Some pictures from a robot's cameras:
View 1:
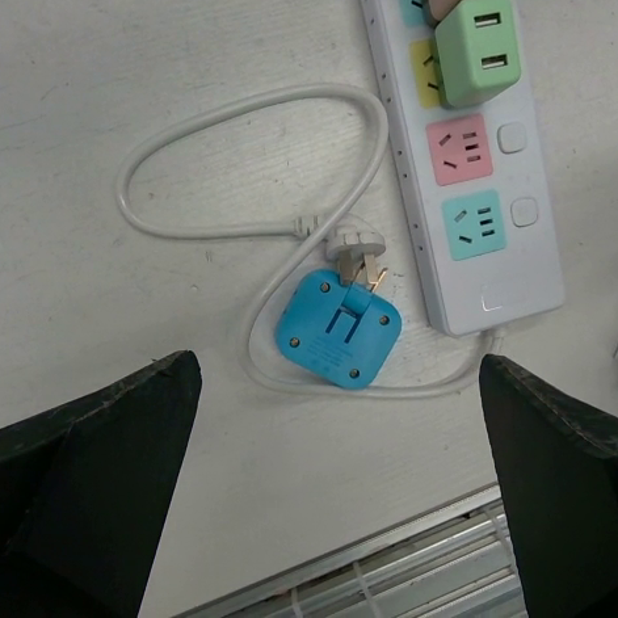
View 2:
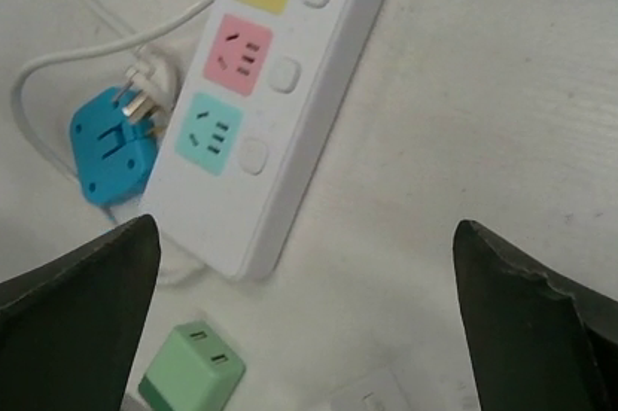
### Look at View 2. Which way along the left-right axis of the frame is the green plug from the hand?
left

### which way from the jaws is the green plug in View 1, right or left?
right

